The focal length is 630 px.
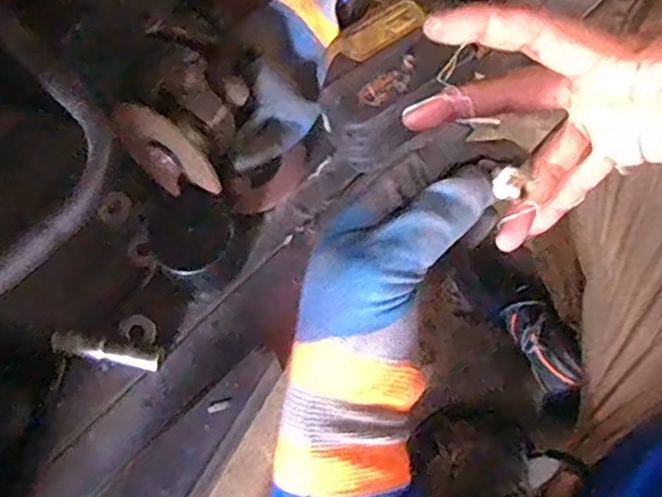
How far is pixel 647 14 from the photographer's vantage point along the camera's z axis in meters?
0.447

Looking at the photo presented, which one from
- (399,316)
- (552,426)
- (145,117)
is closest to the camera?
(399,316)

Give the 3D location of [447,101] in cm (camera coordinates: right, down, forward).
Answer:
(6.2, -7.8, 33.7)

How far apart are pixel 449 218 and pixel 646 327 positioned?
255mm

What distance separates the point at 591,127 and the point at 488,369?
0.522m

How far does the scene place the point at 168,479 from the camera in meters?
0.645

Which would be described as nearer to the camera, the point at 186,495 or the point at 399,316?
the point at 399,316

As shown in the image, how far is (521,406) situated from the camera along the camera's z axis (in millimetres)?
785

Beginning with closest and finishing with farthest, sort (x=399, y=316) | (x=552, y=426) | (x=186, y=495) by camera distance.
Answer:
(x=399, y=316)
(x=186, y=495)
(x=552, y=426)

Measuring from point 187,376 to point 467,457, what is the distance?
416 mm

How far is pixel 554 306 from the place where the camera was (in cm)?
69.6

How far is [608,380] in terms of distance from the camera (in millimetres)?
463

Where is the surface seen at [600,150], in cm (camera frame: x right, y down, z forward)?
(14.7, -5.3, 34.6)

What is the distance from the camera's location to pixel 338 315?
0.285 m

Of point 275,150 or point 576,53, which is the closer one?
point 576,53

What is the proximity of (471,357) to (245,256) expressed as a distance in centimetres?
42.8

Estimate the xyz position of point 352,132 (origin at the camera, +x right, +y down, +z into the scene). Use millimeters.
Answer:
(15, -82, 450)

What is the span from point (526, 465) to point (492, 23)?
605 mm

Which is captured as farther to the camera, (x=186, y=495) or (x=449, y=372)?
(x=449, y=372)

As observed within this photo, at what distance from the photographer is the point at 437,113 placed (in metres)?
0.341

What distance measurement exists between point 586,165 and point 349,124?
0.536 feet

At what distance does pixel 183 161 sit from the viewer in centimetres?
44.7

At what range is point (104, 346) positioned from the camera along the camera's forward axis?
1.476ft
